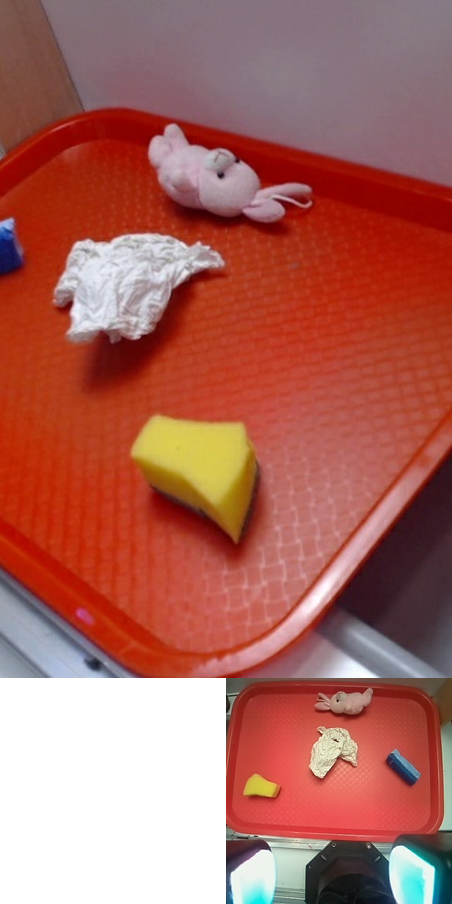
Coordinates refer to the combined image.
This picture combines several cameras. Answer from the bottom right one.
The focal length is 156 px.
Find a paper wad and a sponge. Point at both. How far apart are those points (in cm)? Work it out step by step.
Paper wad: pixel (332, 751), depth ≈ 29.3 cm
Sponge: pixel (261, 786), depth ≈ 28.9 cm
Difference in the image plane ≈ 15.0 cm
Depth difference = 29.3 - 28.9 = 0.4 cm
Total distance = sqrt(difference in the image plane^2 + depth difference^2) = sqrt(15.0^2 + 0.4^2) = 15.0 cm
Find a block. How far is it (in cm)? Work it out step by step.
Pixel: (403, 766)
Edges: (389, 754), (416, 781)
Apparent size = sqrt((416 - 389)^2 + (781 - 754)^2) = 38 px
Real size ≈ 7.3 cm
Depth = focal length * real size / apparent size = 156 * 7.3 / 38 = 30.0 cm
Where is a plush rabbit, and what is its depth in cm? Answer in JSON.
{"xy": [344, 702], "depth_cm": 29.7}
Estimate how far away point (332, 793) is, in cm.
30.4
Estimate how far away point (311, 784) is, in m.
0.308
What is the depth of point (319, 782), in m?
0.308
